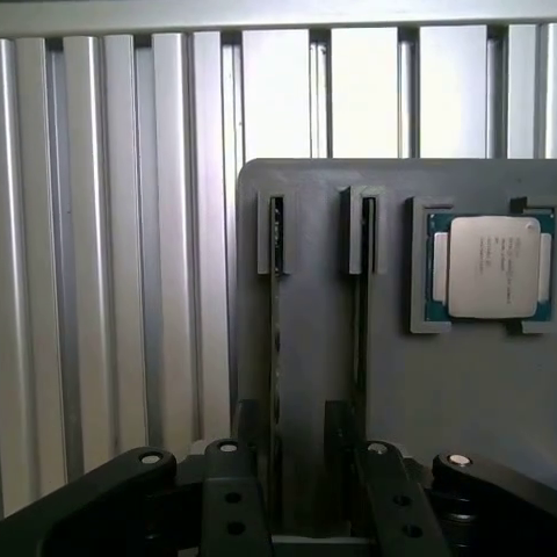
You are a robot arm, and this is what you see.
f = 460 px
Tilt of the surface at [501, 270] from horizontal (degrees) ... 2 deg
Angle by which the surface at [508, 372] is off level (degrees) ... 1 deg
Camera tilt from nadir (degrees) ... 3 deg
